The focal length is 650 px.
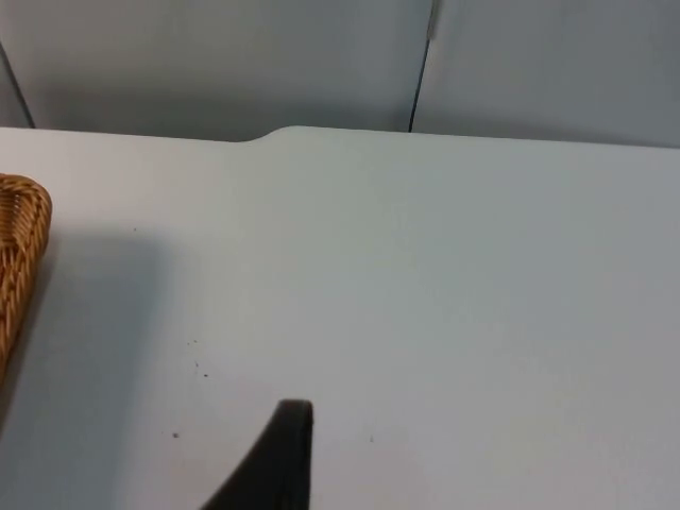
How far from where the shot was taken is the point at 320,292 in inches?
21.13

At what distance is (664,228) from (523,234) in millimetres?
133

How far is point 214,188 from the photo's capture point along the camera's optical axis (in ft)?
1.963

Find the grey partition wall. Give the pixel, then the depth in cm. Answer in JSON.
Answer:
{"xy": [265, 65], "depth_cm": 63.0}

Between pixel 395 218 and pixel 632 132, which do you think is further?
pixel 632 132

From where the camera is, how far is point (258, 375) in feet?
1.603

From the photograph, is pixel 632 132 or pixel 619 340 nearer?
pixel 619 340

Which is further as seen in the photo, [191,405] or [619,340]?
[619,340]

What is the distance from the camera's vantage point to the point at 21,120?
69.0 cm

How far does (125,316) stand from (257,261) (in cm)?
11.4

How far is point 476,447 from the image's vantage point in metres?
0.464

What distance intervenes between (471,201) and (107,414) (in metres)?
0.363

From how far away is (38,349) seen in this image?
49.1 centimetres

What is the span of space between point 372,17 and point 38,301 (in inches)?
14.73

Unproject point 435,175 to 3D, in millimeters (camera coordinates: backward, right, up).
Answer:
(-625, 93, 94)

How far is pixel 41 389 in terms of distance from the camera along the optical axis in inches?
18.60

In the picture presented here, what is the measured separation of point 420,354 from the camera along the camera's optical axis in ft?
1.663

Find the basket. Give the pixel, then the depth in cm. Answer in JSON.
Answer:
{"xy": [22, 266], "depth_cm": 46.5}

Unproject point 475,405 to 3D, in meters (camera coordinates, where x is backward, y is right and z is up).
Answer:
(-0.484, 0.102, -0.098)
